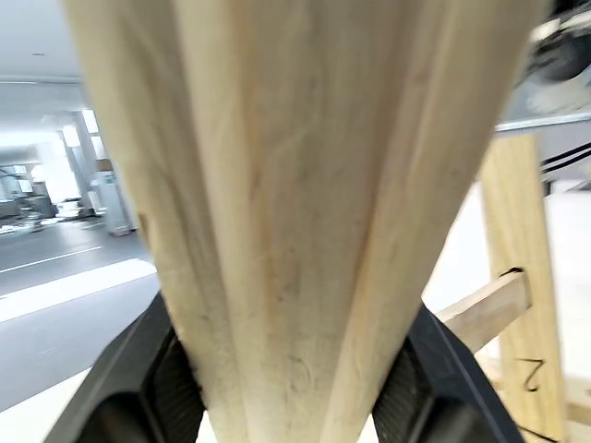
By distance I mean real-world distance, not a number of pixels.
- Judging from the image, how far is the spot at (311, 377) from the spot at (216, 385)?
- Roughly 2.3 centimetres
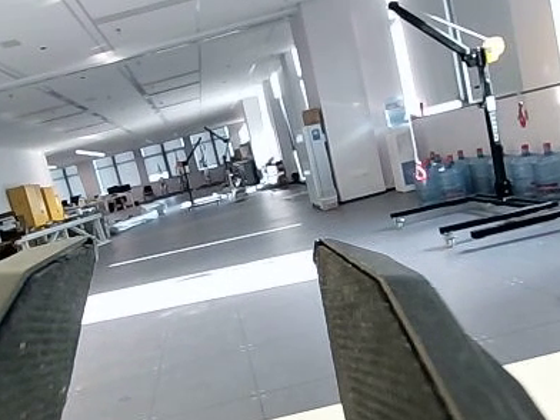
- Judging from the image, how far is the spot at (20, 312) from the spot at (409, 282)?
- Roughly 6.2 centimetres
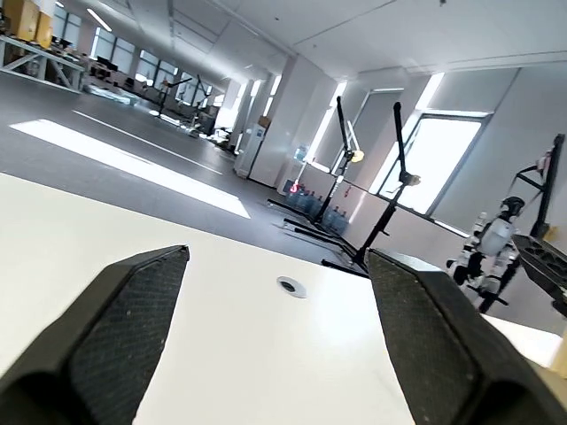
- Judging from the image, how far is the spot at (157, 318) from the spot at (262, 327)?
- Roughly 27.1 centimetres
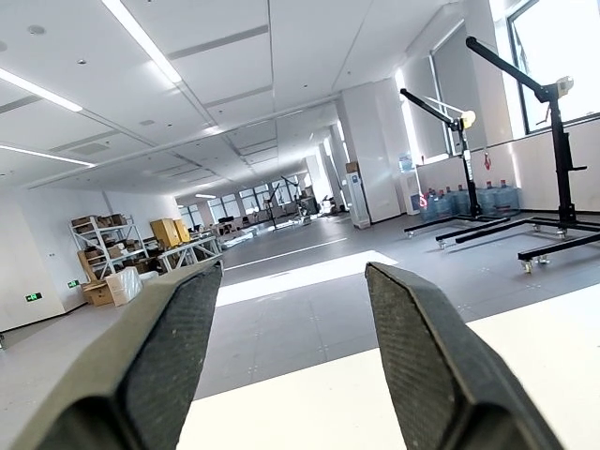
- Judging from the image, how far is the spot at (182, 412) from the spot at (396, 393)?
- Roughly 5.9 centimetres
